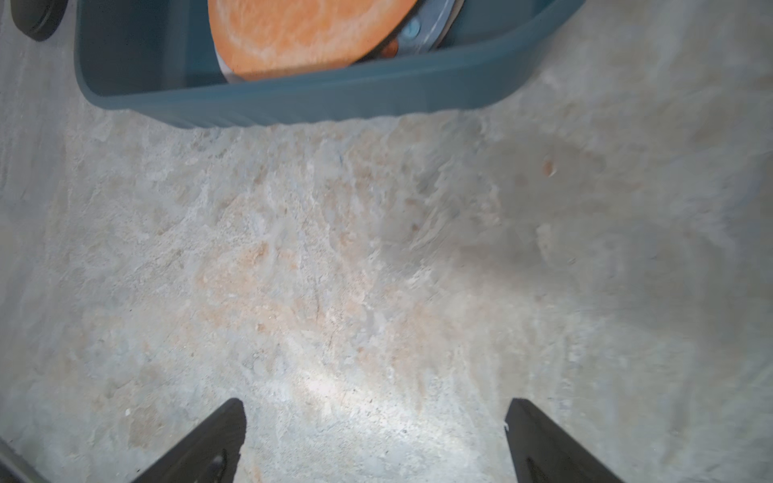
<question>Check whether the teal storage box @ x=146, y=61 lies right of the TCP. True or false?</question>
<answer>false</answer>
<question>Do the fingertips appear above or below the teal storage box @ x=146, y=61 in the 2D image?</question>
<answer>below</answer>
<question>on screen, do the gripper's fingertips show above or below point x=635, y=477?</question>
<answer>above</answer>
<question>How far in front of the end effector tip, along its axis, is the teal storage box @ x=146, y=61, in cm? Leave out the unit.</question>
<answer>25.7</answer>
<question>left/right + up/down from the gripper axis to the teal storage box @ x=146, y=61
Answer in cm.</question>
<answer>left by 23.1, up by 12.9</answer>
